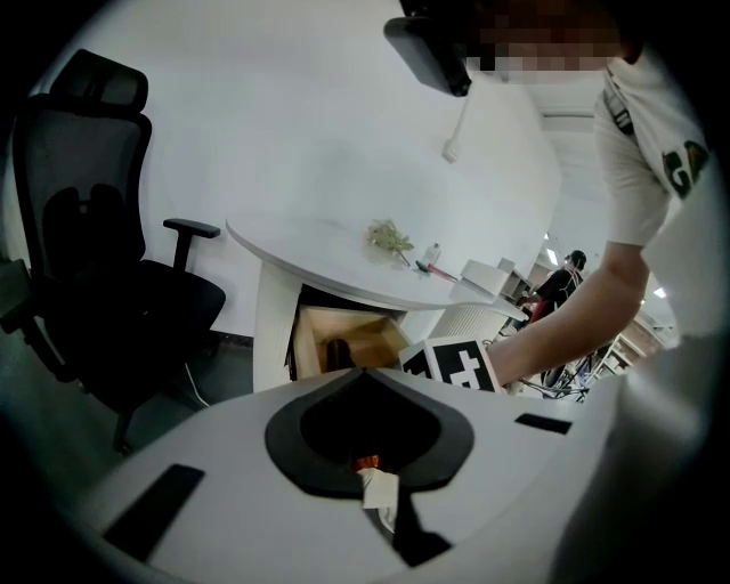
The distance from the camera to the surface at (446, 160) comes out to 0.704 m.
The distance from the camera to the surface at (452, 165) comes out to 0.727 m.
The distance from the camera to the surface at (265, 176) comes out to 0.504 m.
The distance from the camera to the surface at (357, 149) comes out to 0.573 m.
